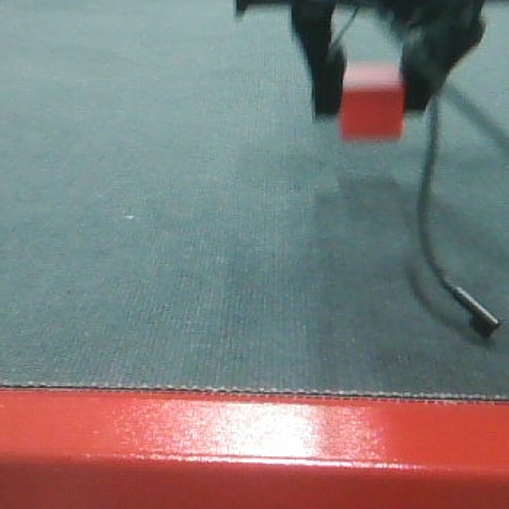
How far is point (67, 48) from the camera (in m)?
0.773
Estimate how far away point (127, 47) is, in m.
0.766
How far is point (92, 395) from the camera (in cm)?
27.4
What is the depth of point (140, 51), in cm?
75.3
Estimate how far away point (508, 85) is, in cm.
61.1
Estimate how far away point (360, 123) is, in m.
0.417
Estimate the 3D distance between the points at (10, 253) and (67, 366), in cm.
10.8
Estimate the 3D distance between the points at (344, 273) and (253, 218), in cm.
7.7
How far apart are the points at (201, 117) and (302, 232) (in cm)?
20.6
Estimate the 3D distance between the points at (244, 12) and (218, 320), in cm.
16.4
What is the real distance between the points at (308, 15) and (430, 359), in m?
0.181
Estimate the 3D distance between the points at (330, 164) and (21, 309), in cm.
22.7
